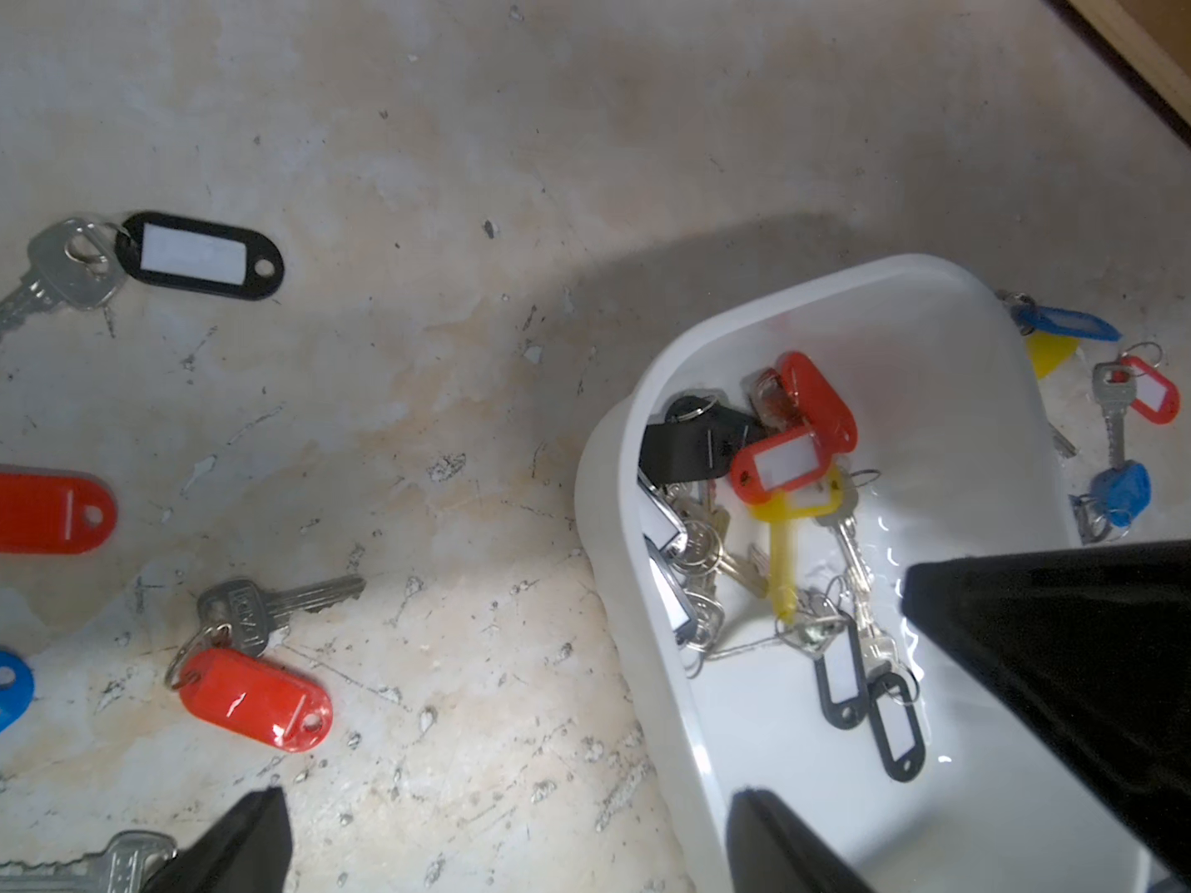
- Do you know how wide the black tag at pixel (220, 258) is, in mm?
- Approx. 22 mm.
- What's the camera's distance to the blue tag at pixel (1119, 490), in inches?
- Approx. 11.5 in.
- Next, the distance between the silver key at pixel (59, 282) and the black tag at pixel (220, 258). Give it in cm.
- Approx. 4.6 cm.
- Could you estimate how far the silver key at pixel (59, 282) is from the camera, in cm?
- Approx. 17.1 cm.
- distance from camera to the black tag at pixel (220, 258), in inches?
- Approx. 7.2 in.
